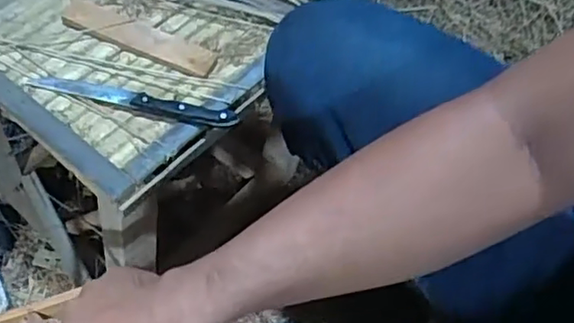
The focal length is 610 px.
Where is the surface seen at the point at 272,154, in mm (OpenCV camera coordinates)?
(-28, -9, 997)

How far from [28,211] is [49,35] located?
339 mm

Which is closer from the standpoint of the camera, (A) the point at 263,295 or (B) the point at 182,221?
(A) the point at 263,295

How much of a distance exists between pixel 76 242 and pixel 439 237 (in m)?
0.614

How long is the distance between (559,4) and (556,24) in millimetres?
39

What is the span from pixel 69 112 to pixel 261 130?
0.439 metres

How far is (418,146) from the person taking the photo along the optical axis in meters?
0.399

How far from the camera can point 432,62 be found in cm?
60.6

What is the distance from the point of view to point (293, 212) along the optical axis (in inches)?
16.08

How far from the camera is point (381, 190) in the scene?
390 mm

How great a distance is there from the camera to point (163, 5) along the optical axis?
741mm

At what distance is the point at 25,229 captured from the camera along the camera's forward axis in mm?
905

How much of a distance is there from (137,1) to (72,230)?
348 mm

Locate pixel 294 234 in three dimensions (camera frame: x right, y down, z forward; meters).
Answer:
(0.003, 0.047, 0.397)

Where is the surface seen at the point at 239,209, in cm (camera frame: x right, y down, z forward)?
(-7.9, 7.8, 98.1)

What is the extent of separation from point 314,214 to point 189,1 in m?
0.435

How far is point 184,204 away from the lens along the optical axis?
0.954 metres

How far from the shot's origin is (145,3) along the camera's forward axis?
2.427ft

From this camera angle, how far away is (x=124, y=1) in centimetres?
73.6
